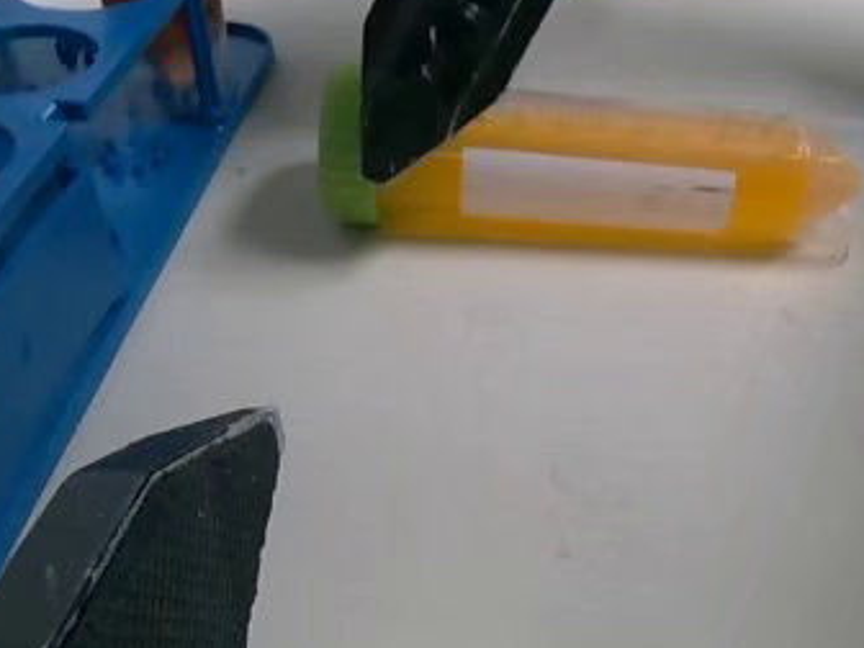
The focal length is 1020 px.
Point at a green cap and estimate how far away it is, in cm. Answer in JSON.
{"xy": [348, 191], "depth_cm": 21.4}
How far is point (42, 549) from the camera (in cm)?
6.7
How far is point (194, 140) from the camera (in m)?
0.241
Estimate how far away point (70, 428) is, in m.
0.176
